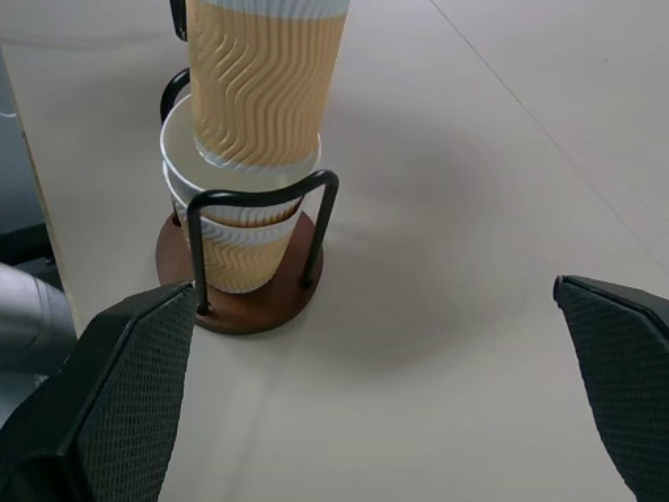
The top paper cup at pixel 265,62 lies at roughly 0.17 m from the camera.
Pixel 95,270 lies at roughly 0.31 m from the camera.
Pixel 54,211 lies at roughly 0.32 m from the camera.
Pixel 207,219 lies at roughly 0.23 m from the camera.
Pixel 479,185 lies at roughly 0.40 m from the camera.
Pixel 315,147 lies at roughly 0.23 m from the camera.
